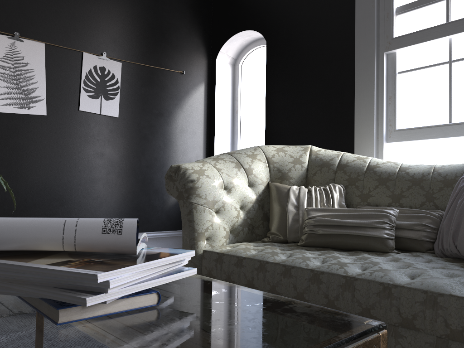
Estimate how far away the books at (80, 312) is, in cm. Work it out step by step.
Endpoints: (28, 304), (160, 296)
Actual size ≈ 22.3 cm
Size in pixels = √((160 - 28)² + (304 - 296)²) = 132 px
Focal length ≈ 400 px
Depth = focal length · actual size / size in pixels = 400 · 22.3 / 132 = 67.6 cm
